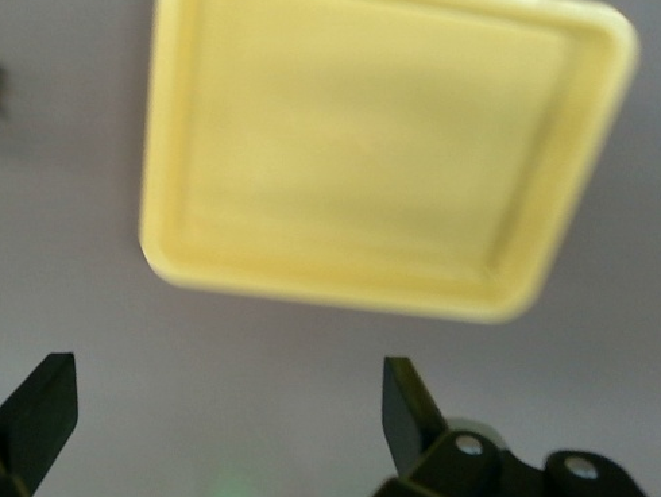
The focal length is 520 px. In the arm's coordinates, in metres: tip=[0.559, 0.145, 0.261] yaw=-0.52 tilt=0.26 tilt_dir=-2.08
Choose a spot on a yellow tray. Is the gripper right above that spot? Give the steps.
Yellow tray: at (389, 123)
Spot straight below the gripper: (250, 130)
Error right in the picture: about 0.109 m
Error up in the picture: about 0.003 m
Picture right, in the arm's axes = (cos(yaw), sin(yaw)) = (cos(-0.52), sin(-0.52)) = (0.868, -0.497)
Picture up, in the arm's axes = (-sin(yaw), cos(yaw)) = (0.497, 0.868)
Move = error right * picture right + error up * picture up = 0.109 * (0.868, -0.497) + 0.003 * (0.497, 0.868) = (0.096, -0.052) m
Goal = tip + move = (0.559, 0.145) + (0.096, -0.052) = (0.655, 0.093) m
Length of the move = sqrt(0.096^2 + (-0.052)^2) = 0.109 m
Lined up (within 0.02 m)? 0.109 >= 0.02, so no
